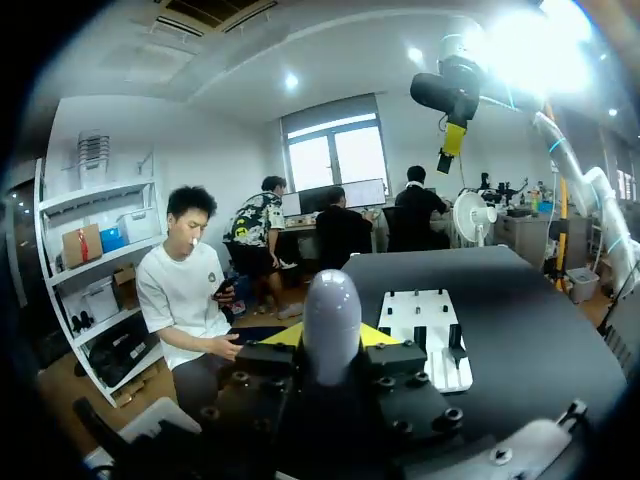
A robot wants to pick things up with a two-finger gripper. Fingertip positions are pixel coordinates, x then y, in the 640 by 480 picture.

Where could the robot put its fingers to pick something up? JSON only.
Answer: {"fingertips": [[436, 346], [471, 340]]}

